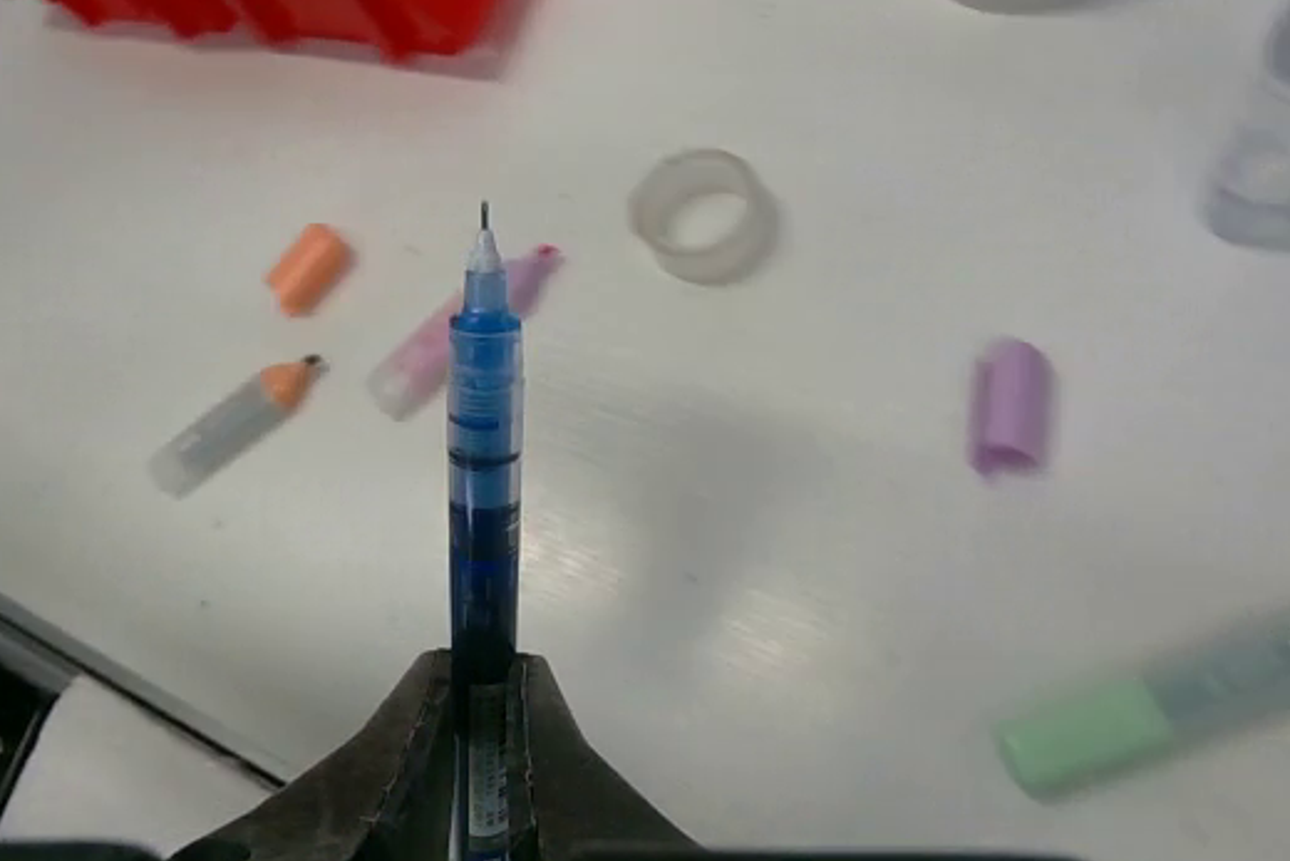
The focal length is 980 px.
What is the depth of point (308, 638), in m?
0.431
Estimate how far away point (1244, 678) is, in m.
0.282
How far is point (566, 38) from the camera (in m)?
0.455
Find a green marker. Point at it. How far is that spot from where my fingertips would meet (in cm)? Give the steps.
Where the fingertips would meet: at (482, 679), depth ≈ 14.9 cm
Green marker: at (1229, 683), depth ≈ 28.3 cm
Forward = object depth - fingertip depth = 28.3 - 14.9 = 13.4 cm
Right of the fingertips ≈ 21.5 cm
Down from the fingertips ≈ 1.9 cm
Distance = √(forward² + right² + down²) = √(13.4² + 21.5² + 1.9²) = 25.4 cm
